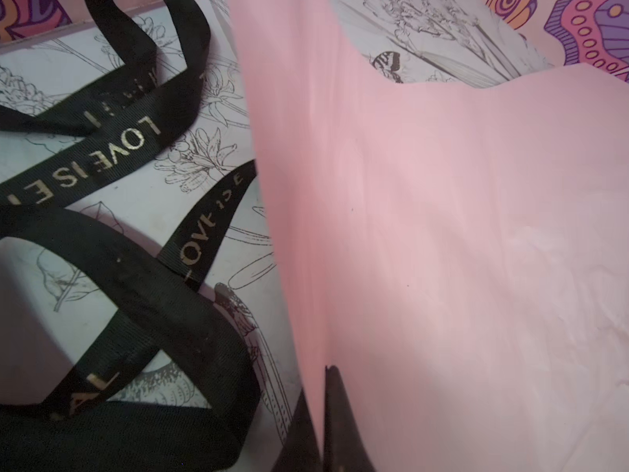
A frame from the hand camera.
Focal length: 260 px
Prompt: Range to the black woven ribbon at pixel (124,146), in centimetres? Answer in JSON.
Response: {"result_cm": 14.4}

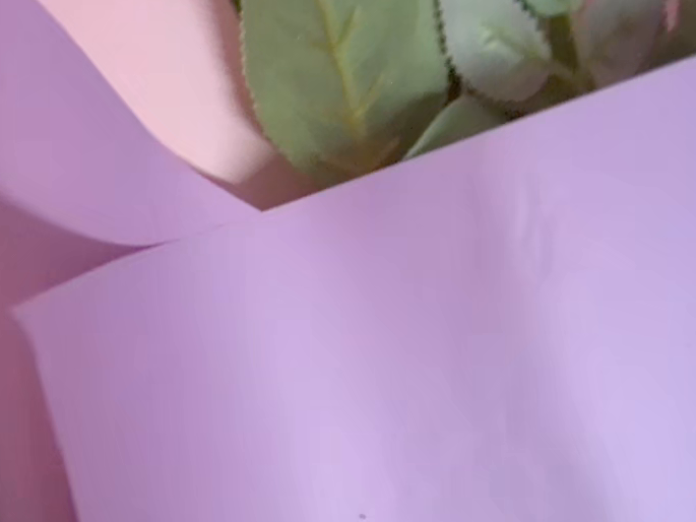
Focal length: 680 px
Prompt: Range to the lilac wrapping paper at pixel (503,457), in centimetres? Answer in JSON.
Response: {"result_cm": 14.8}

